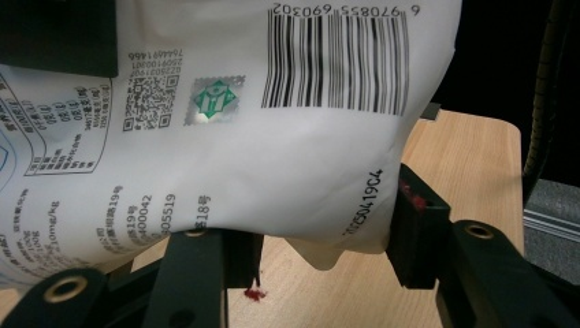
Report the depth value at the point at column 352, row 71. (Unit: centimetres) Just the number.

6.4

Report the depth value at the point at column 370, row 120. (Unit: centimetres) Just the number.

6.4

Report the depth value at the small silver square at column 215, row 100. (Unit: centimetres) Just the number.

6.9

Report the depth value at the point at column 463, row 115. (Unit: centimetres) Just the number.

36.6

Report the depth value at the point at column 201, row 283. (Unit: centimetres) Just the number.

5.2

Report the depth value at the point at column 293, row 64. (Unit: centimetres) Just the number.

6.7

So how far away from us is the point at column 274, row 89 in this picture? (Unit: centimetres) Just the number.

6.7

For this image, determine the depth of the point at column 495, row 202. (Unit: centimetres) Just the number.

24.0

